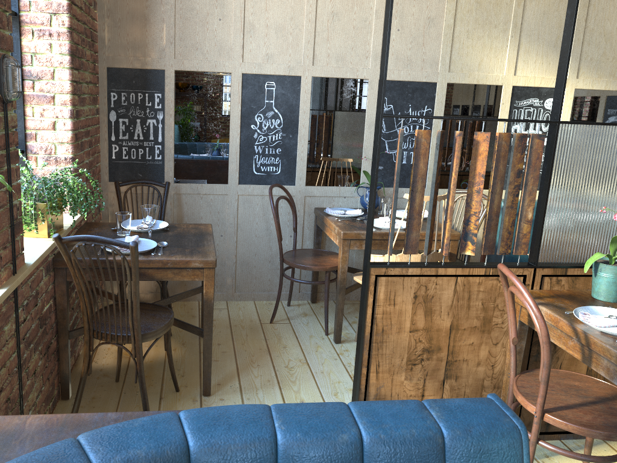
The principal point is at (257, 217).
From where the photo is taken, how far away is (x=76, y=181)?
2.48 metres

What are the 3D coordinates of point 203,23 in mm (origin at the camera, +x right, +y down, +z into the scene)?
(-367, -1293, 3530)

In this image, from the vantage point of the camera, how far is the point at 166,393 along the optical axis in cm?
268

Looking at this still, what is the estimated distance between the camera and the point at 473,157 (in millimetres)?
2113

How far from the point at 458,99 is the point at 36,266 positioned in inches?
121

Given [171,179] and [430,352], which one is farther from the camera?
[171,179]

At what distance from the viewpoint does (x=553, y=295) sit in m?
2.18

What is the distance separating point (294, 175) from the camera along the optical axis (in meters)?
3.82

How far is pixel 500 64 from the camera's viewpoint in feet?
12.5

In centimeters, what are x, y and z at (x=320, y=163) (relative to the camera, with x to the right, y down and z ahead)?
(45, -39, 382)

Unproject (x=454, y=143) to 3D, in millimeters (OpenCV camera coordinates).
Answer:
(777, -295, 2102)

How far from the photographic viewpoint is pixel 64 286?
2452mm

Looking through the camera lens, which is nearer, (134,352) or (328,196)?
(134,352)

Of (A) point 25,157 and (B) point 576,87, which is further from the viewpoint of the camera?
(B) point 576,87

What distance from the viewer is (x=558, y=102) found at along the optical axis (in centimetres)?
209

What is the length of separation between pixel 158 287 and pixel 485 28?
298cm

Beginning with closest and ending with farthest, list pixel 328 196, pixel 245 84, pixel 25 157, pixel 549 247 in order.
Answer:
pixel 549 247 → pixel 25 157 → pixel 245 84 → pixel 328 196

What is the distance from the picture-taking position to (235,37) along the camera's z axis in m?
3.56

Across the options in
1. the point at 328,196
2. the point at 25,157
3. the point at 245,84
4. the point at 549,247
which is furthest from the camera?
the point at 328,196

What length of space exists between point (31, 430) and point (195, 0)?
3.05 meters

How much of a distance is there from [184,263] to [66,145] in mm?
962

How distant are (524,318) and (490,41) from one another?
2381mm

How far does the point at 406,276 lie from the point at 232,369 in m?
1.24
